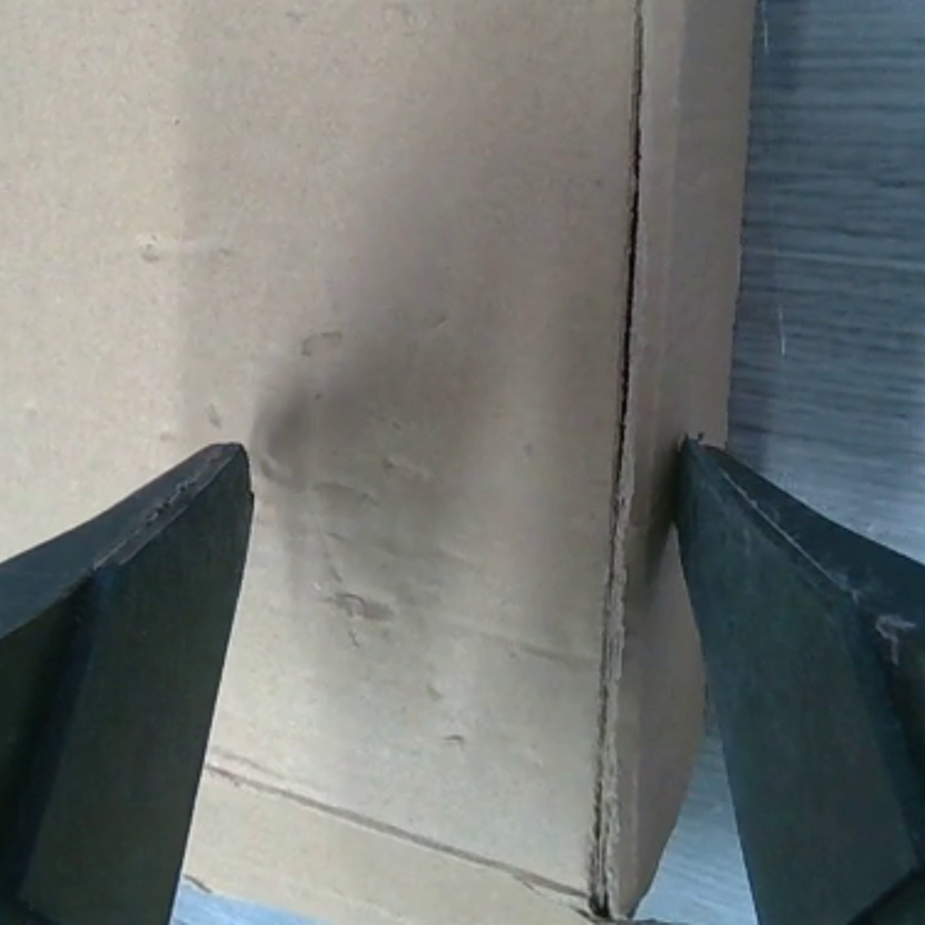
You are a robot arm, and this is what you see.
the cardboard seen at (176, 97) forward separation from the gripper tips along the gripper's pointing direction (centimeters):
5
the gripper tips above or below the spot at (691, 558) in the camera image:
above
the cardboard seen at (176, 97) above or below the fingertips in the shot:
above
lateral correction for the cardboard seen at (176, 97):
left
